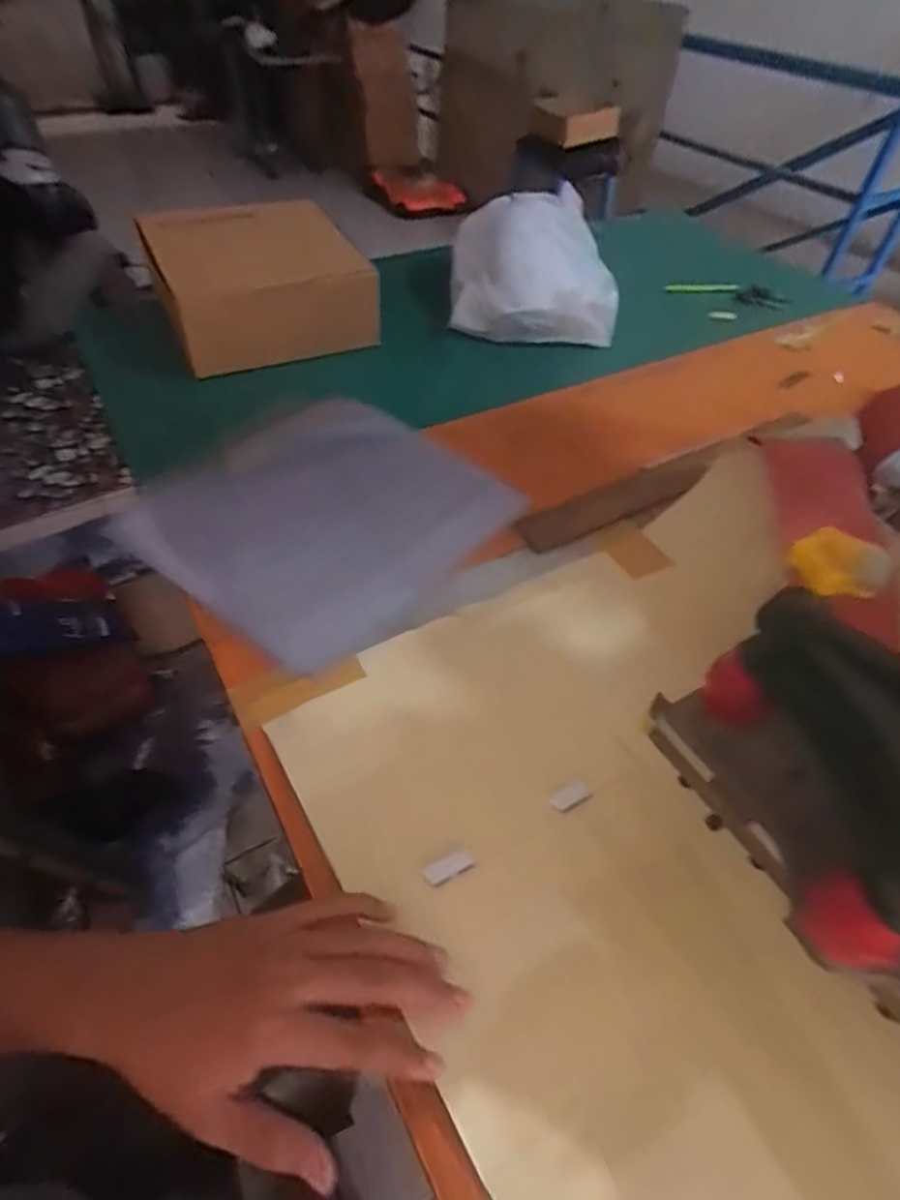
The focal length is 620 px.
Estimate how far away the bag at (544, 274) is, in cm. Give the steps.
Endpoints: (450, 287), (618, 287)
True size ≈ 24.4 cm
Size in pixels = 618 - 450 = 168 px
Distance = focal length · true size / size in pixels = 620 · 24.4 / 168 = 90.0 cm
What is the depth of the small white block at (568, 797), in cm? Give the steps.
Endpoints: (552, 808), (588, 787)
True size ≈ 2.9 cm
Size in pixels = √((588 - 552)² + (808 - 787)²) = 42 px
Distance = focal length · true size / size in pixels = 620 · 2.9 / 42 = 42.8 cm
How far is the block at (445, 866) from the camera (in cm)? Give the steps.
Endpoints: (425, 880), (471, 855)
True size ≈ 3.3 cm
Size in pixels = √((471 - 425)² + (880 - 855)²) = 52 px
Distance = focal length · true size / size in pixels = 620 · 3.3 / 52 = 39.3 cm
